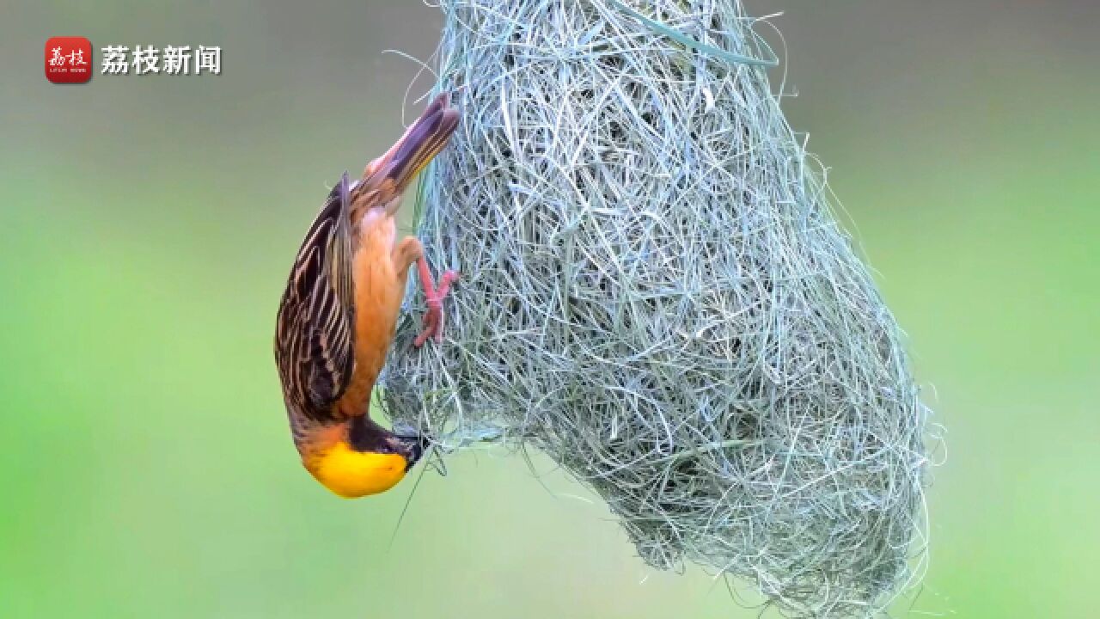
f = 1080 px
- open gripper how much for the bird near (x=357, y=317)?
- around 5 centimeters
